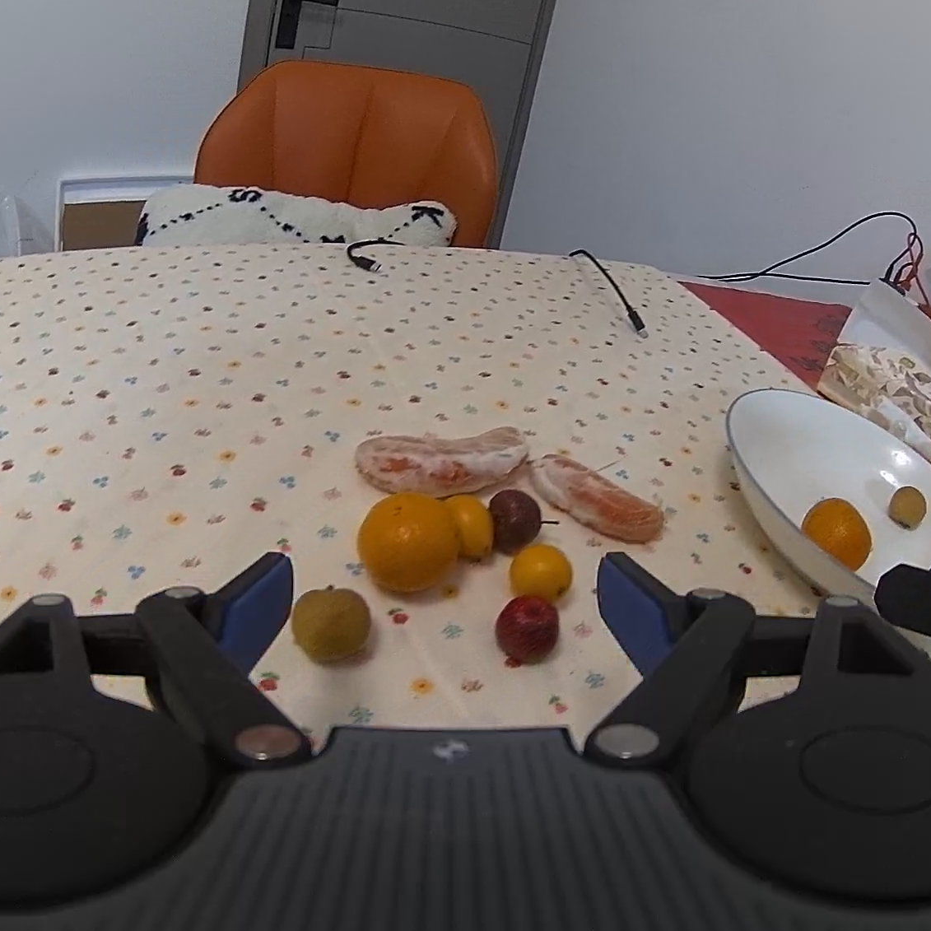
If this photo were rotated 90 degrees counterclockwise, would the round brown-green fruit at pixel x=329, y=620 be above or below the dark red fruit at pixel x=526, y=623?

below

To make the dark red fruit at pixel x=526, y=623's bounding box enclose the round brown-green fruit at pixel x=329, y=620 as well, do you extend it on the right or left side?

left

